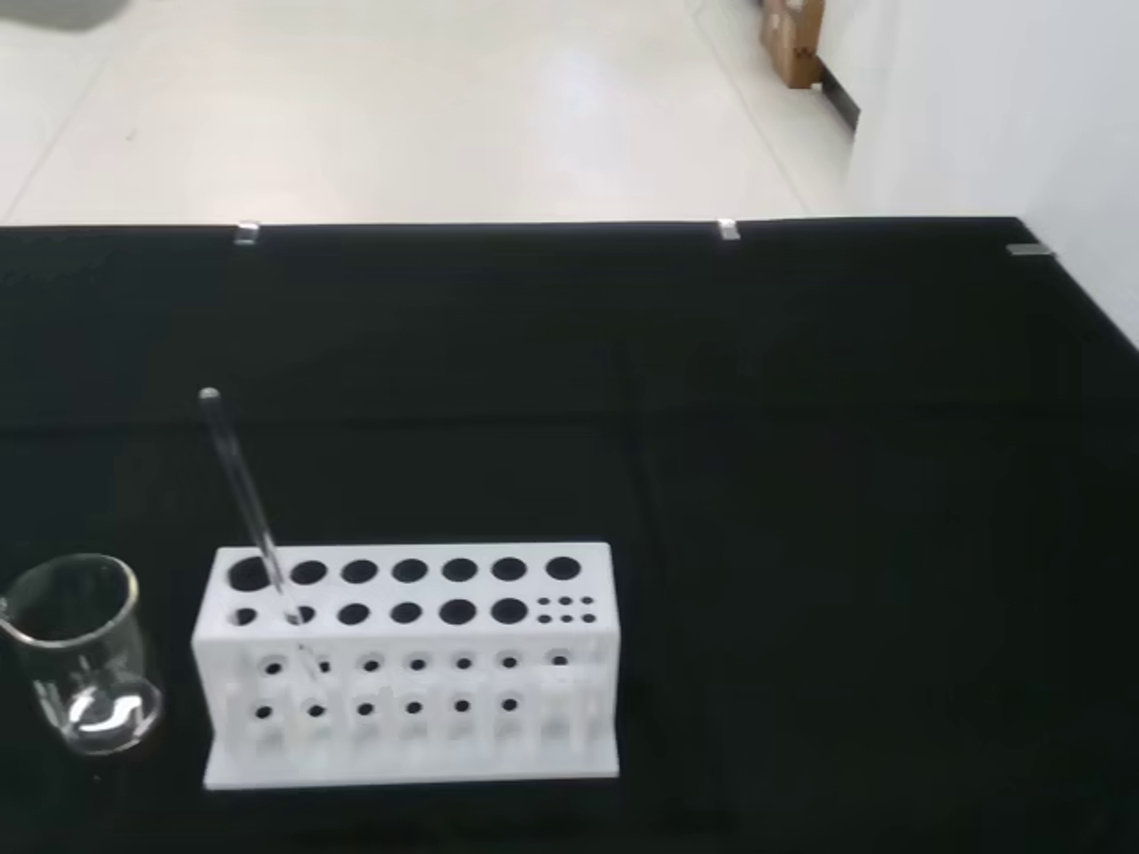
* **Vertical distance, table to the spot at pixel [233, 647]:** 8.1 cm.
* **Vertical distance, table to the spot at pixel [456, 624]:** 8.6 cm.
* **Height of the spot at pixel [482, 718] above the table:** 2.9 cm.
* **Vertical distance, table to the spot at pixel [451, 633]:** 8.8 cm.
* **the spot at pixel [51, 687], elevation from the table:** 6.0 cm.
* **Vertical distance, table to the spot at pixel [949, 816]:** 0.0 cm.
